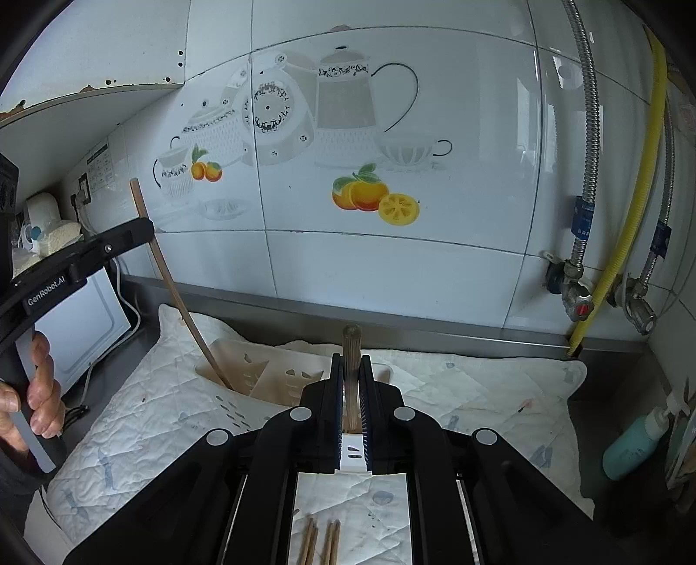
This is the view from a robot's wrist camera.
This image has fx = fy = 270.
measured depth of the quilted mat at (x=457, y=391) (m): 0.34
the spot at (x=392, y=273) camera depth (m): 0.33
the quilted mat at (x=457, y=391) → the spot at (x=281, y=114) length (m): 0.43
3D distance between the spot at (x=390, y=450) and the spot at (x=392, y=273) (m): 0.27
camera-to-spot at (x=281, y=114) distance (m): 0.25
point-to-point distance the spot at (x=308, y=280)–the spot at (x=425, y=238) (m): 0.17
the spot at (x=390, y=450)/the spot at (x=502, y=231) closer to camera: spot at (x=390, y=450)
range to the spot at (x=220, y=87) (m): 0.24
